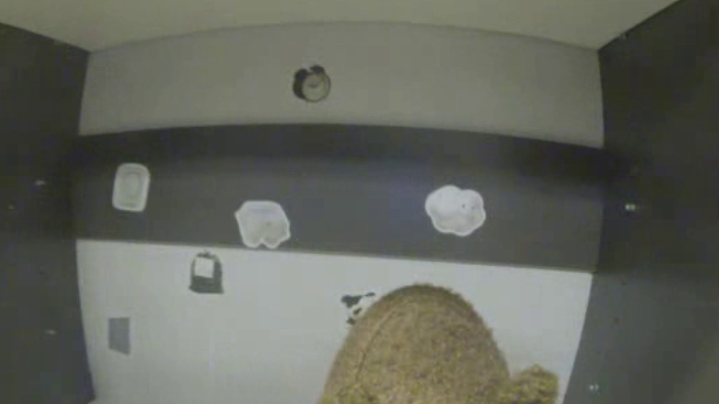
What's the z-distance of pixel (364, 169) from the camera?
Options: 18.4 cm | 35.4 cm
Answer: 35.4 cm
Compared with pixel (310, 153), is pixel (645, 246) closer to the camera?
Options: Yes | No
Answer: Yes
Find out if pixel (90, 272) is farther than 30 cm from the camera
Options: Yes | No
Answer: Yes
